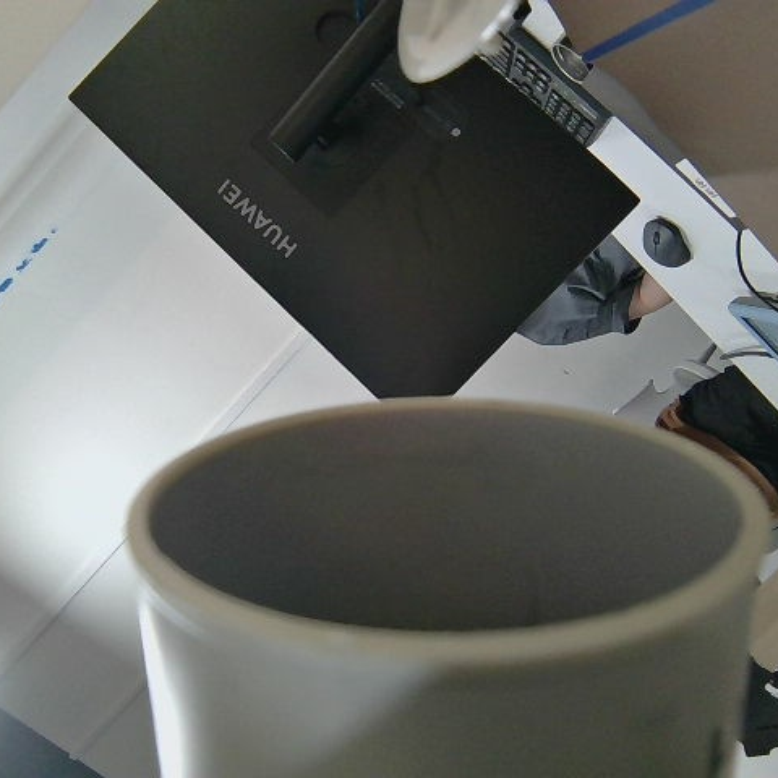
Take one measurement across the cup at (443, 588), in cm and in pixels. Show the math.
Actual size: about 7.1 cm
Edges: (143, 588), (752, 588)
Apparent size = 752 - 143 = 609 px
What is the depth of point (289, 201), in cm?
75.9
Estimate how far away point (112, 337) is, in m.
2.54
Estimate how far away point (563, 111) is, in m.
1.00
